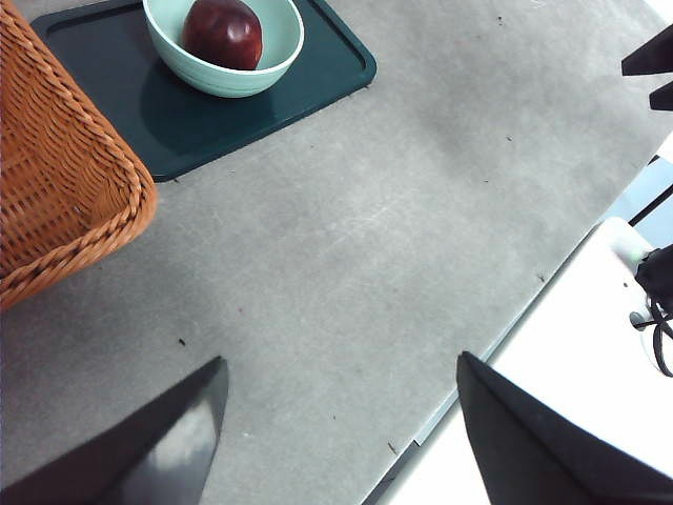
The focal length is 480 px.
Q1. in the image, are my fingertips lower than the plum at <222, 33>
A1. yes

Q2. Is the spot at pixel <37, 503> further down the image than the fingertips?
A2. yes

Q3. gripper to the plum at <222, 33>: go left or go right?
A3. left

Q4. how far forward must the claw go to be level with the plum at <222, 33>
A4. 11.2 in

